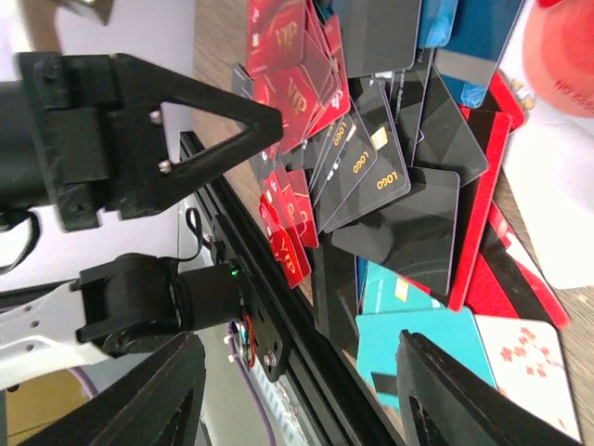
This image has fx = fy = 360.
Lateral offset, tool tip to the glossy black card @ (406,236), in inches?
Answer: 2.0 inches right.
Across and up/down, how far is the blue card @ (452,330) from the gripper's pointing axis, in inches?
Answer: 2.7 inches right, 1.7 inches down.
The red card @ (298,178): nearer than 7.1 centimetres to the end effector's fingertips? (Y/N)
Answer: N.
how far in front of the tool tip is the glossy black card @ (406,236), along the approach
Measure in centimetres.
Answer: Roughly 8.4 centimetres.
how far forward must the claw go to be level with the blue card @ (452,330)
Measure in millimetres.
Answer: Roughly 58 millimetres.
